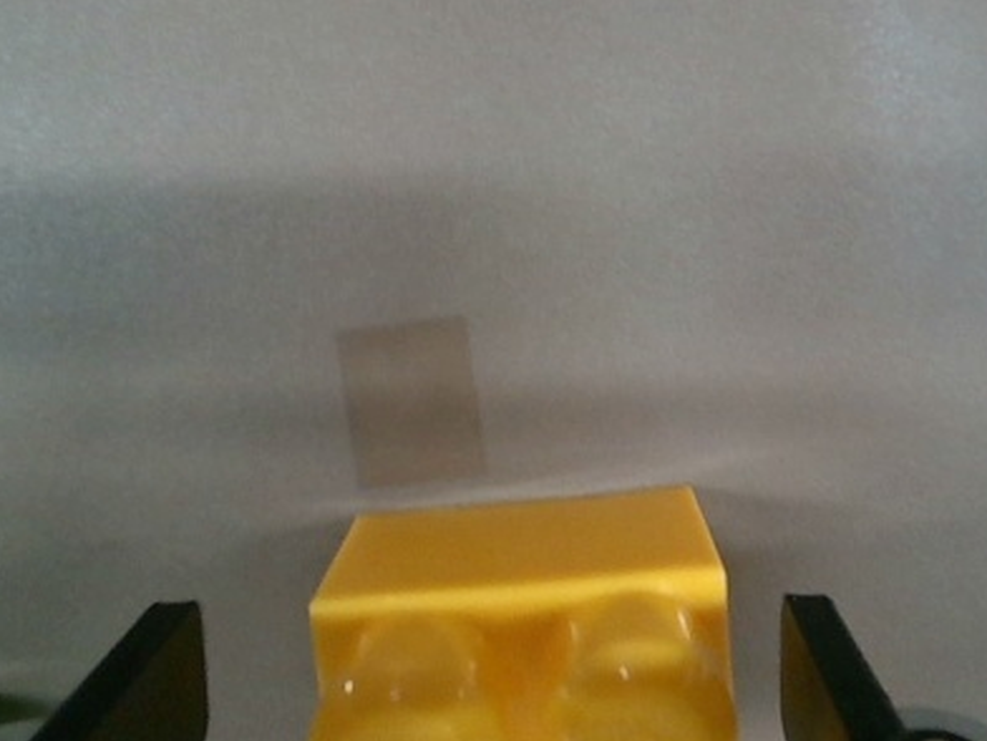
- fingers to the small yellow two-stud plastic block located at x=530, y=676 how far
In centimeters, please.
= 2.2
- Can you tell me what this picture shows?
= A yellow plastic block with rounded studs sits between two dark gripper fingers, in front of a plain grey surface with a faint brownish rectangle on it.
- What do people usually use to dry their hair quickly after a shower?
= A hair dryer
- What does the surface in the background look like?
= It is a plain, dull grey surface with soft shadows across it.
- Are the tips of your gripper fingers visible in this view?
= Yes, two dark fingertips show near the bottom corners.
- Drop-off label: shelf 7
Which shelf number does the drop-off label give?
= Shelf 7
